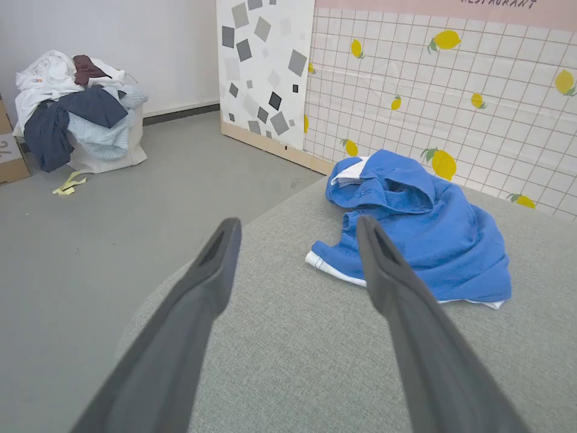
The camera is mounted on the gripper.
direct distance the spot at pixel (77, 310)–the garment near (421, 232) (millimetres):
775
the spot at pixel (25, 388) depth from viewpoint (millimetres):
541
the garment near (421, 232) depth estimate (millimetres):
296
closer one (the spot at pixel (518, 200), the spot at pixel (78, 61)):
spot at pixel (518, 200)
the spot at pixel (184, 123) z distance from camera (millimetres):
1825
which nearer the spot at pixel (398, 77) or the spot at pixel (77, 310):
spot at pixel (77, 310)
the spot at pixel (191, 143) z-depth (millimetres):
1560
